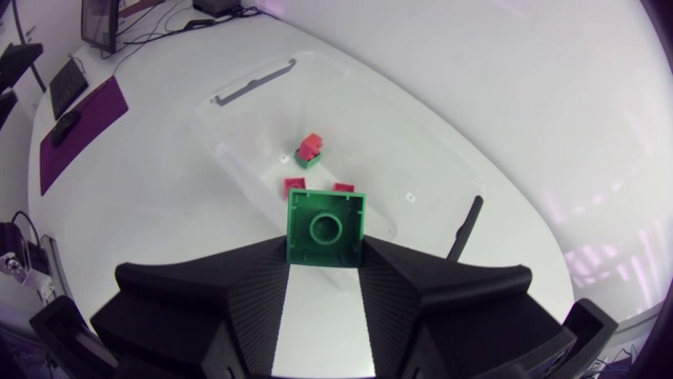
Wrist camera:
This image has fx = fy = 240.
Along the viewing direction, how far away is the green brick at pixel column 327, row 225? Use mm. (Use "not visible" if it's out of view.)
Answer: 109 mm
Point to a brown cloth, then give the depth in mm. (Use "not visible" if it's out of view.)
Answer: not visible
